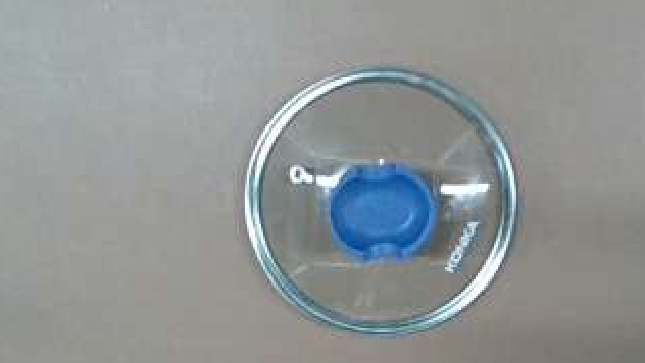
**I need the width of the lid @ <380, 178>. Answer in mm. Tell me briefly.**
Maybe 174 millimetres.

